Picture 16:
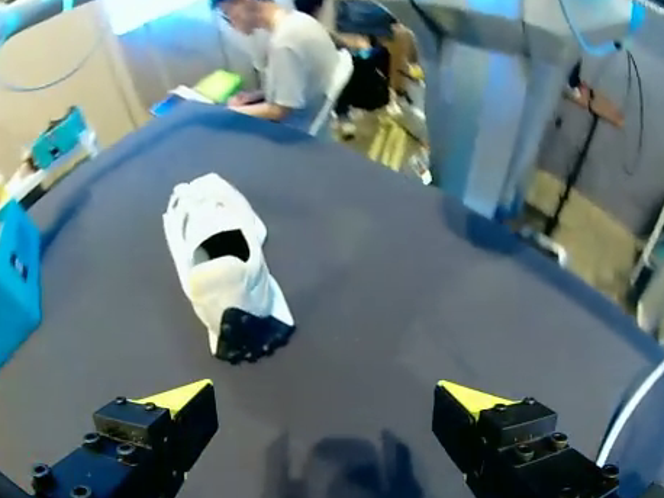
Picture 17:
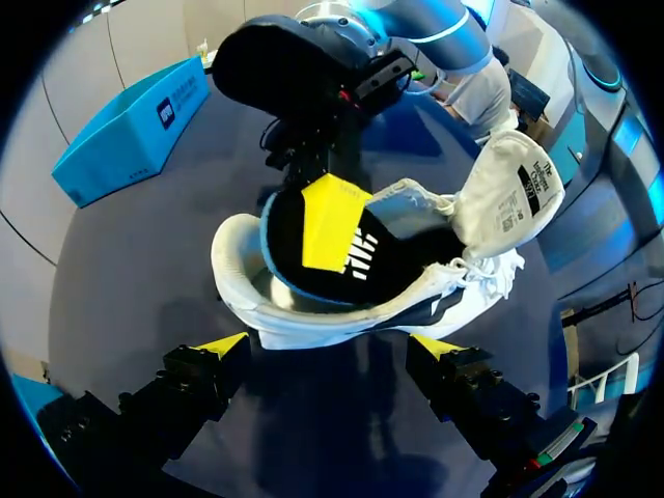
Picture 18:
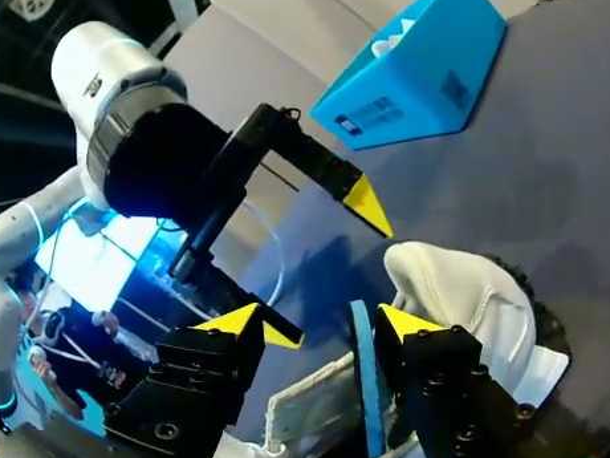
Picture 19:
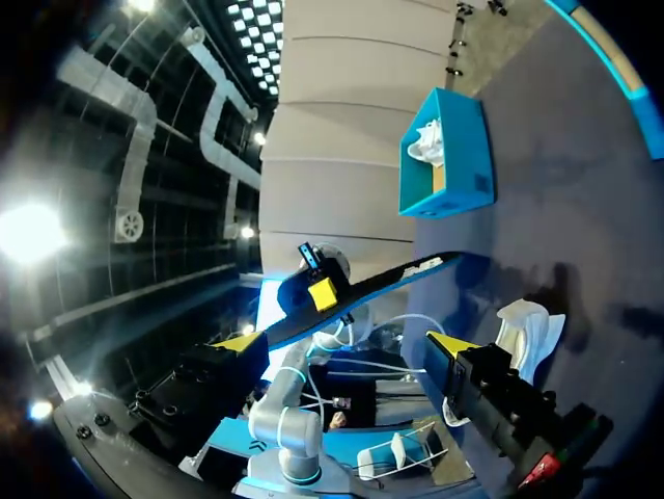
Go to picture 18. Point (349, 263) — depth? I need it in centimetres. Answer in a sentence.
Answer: Its depth is about 37.6 cm.
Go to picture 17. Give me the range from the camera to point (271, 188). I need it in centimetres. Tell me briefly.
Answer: Looks like 26.2 cm.
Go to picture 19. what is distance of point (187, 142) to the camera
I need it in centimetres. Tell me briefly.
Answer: Around 311.7 cm.
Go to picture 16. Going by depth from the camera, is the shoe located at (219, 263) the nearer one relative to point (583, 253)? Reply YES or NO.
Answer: YES
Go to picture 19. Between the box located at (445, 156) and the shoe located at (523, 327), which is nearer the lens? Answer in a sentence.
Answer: The shoe is in front.
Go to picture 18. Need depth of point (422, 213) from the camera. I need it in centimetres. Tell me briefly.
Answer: Close to 29.9 cm.
